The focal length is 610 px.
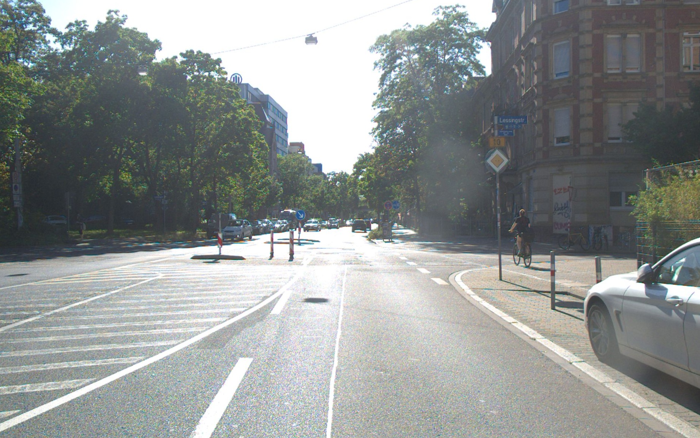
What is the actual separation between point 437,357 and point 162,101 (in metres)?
40.9

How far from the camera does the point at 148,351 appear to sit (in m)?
6.90

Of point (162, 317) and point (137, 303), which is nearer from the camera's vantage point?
point (162, 317)

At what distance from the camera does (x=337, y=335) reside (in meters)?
7.94

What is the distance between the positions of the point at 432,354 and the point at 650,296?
236 centimetres

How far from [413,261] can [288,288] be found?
890 cm

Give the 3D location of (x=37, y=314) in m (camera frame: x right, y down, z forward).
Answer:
(-4.73, 1.37, 9.33)

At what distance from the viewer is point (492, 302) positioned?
1127 centimetres

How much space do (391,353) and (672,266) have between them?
3.00 meters

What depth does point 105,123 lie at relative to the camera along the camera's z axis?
48.6 m

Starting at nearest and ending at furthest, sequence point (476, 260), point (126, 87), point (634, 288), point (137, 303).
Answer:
point (634, 288), point (137, 303), point (476, 260), point (126, 87)

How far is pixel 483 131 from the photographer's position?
56096mm

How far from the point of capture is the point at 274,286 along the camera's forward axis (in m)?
13.3

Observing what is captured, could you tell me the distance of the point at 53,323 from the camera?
8.53 m

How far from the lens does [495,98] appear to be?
4926 cm

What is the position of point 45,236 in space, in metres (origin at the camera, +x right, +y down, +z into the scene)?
(-18.80, 1.01, 38.02)

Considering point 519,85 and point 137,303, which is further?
point 519,85

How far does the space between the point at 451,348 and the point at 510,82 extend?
3965 centimetres

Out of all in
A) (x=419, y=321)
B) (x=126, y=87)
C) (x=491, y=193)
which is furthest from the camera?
(x=491, y=193)

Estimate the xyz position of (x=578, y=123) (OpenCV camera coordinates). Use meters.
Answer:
(12.49, -4.96, 33.50)

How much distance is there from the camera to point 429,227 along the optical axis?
1762 inches

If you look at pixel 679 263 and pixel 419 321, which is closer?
pixel 679 263

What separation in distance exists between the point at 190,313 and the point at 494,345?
4672 mm
